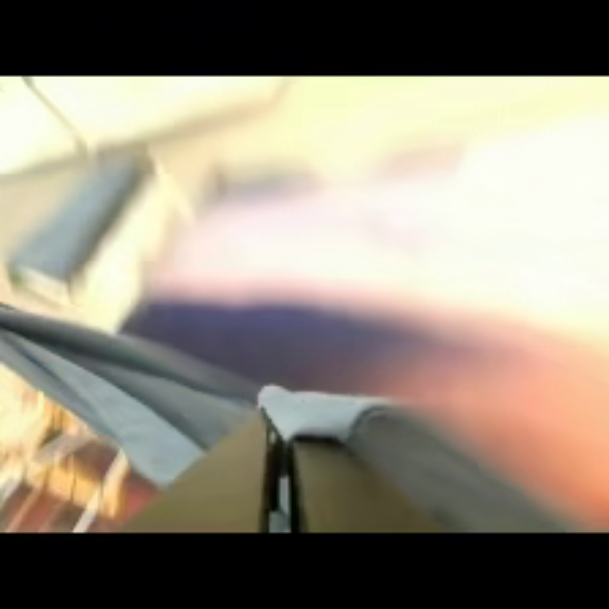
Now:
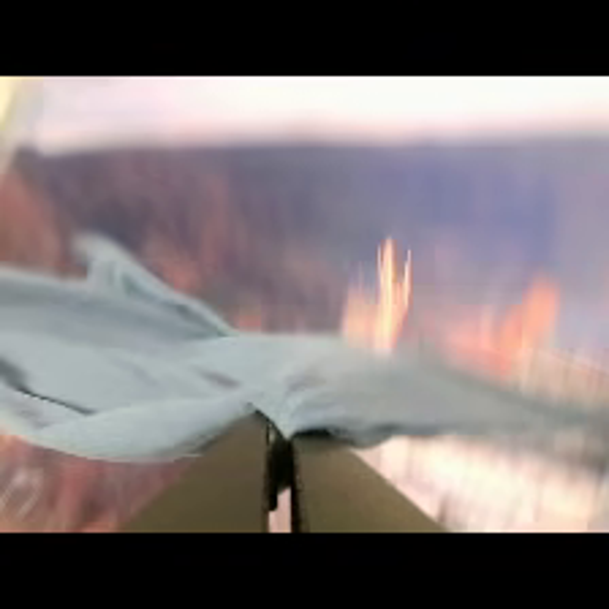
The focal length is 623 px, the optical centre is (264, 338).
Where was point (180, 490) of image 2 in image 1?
on the gripper
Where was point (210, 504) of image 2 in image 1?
on the gripper
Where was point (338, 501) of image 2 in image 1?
on the gripper
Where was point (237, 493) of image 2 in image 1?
on the gripper
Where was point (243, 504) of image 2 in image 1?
on the gripper
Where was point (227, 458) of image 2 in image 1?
on the gripper
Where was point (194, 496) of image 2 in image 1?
on the gripper
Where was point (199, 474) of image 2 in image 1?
on the gripper
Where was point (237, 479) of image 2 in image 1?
on the gripper
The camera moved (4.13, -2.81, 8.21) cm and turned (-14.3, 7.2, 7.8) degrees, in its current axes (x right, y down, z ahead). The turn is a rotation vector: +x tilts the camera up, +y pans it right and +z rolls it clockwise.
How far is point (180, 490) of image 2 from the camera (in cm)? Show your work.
Same point in image 1: it moves with the camera, so can't triangulate
Estimated depth: about 11.3 cm
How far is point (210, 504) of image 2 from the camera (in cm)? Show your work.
Same point in image 1: it moves with the camera, so can't triangulate
Estimated depth: about 10.8 cm
